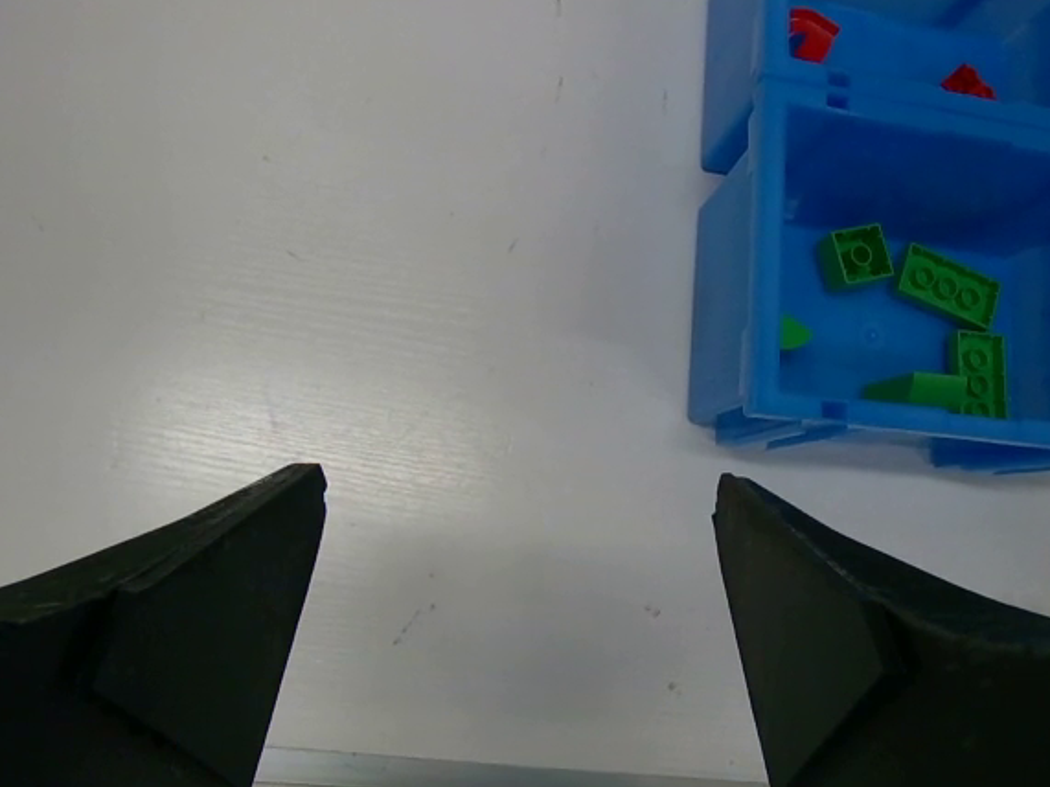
Operator: Which of the image's two halves, right or left, should you print if you want the green brick near [922, 388] in the print?
A) right
B) left
Robot: A) right
Operator: Looking at this photo directly, which side of the picture is the green brick near [922, 388] on, left or right?
A) left
B) right
Robot: B) right
